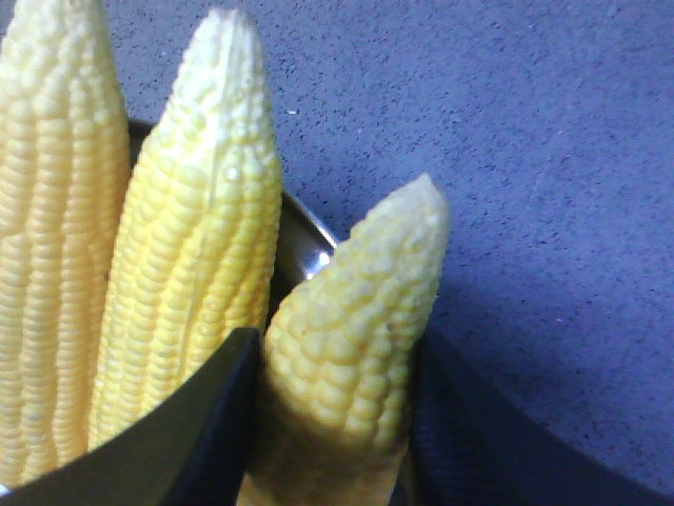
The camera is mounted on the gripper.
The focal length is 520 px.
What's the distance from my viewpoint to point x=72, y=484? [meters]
0.061 m
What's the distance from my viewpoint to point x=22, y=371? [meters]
0.154 m
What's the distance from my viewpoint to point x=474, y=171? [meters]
0.324 m
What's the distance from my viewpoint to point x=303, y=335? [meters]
0.105 m
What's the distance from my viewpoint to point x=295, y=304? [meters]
0.106 m
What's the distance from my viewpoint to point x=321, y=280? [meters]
0.105 m
